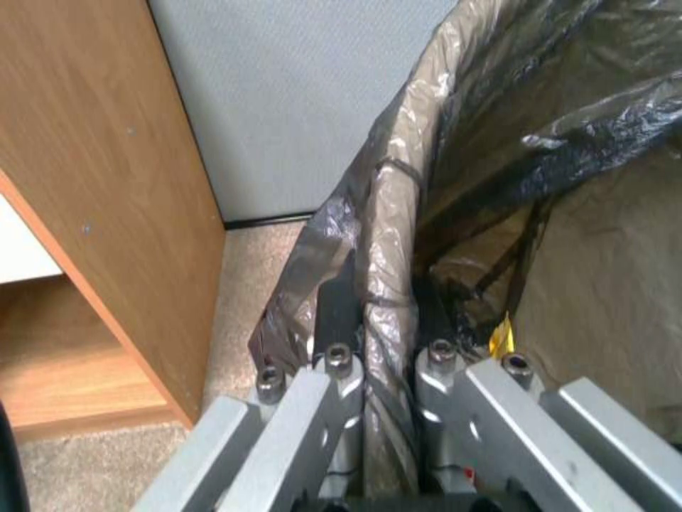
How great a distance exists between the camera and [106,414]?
48.1cm

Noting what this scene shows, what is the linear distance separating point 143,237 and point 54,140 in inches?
5.24

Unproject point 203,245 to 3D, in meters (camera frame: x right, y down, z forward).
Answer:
(-0.229, -0.015, 0.583)

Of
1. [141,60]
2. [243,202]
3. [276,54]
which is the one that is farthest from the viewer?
[243,202]

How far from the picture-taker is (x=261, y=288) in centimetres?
62.9

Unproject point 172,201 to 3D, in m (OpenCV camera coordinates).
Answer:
(-0.238, -0.059, 0.493)

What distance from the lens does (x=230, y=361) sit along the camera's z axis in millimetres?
561

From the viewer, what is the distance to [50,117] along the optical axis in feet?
0.99

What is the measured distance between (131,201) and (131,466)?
0.30 meters

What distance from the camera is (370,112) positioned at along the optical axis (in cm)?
56.4

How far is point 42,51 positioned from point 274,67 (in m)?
0.28

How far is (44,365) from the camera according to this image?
51.7cm

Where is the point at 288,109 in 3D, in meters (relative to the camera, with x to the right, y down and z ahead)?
(-0.082, -0.176, 0.553)

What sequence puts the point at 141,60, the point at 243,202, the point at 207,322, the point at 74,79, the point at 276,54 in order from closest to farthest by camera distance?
the point at 74,79 < the point at 141,60 < the point at 276,54 < the point at 207,322 < the point at 243,202

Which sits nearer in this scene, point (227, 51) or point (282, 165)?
point (227, 51)

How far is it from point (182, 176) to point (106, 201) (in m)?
0.17

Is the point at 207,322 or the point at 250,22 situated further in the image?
the point at 207,322

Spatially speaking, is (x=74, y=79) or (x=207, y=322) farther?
(x=207, y=322)

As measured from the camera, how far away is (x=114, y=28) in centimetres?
39.3

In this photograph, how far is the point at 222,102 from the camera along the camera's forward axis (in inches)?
21.36

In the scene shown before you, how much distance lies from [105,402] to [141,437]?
0.07 metres

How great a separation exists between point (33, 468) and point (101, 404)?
140 millimetres

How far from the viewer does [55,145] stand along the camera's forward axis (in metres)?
0.30
